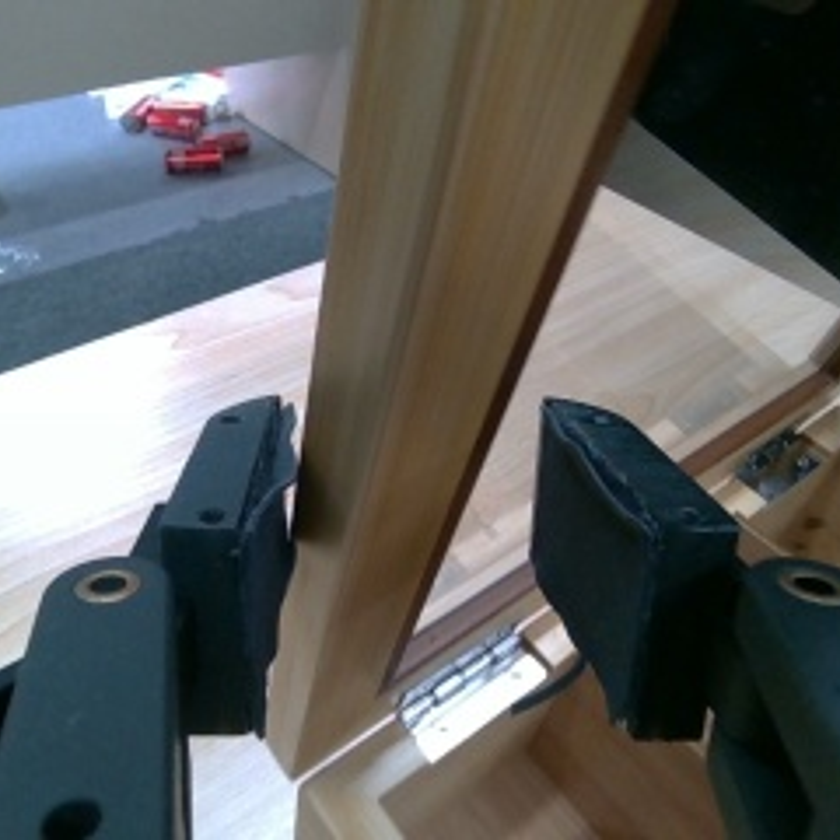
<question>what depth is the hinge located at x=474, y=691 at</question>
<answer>18.1 cm</answer>
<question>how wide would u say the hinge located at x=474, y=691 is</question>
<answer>1.5 cm</answer>
